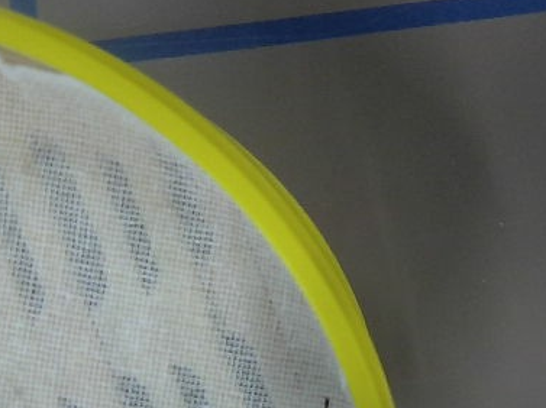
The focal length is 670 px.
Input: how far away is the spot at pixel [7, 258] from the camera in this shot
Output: It's roughly 18.2 centimetres from the lens.
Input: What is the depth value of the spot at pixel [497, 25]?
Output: 26.5 centimetres from the camera.
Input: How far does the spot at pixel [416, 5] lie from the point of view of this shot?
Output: 26.6 centimetres.
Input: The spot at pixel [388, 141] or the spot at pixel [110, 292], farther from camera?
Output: Probably the spot at pixel [388, 141].
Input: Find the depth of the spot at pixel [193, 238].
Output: Roughly 17.4 centimetres.
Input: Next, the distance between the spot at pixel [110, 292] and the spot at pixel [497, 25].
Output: 18.4 centimetres
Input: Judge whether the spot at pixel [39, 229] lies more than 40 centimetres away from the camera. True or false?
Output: false
